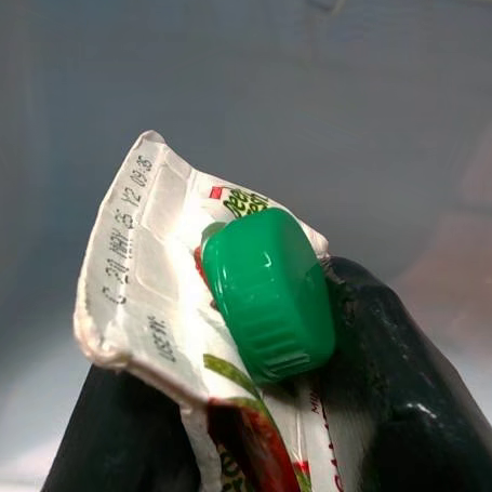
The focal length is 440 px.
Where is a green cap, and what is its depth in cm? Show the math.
Position in the image: (262, 269)
Edges: (244, 217), (298, 373)
Span in the image = sqrt((298 - 244)**2 + (373 - 217)**2) = 165 px
Real span ~ 2.7 cm
Depth = focal length * real span / span in the image = 440 * 2.7 / 165 = 7.2 cm
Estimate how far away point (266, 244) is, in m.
0.071
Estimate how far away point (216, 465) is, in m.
0.062
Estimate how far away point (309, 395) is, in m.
0.077
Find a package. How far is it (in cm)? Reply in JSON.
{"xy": [144, 300], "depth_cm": 6.3}
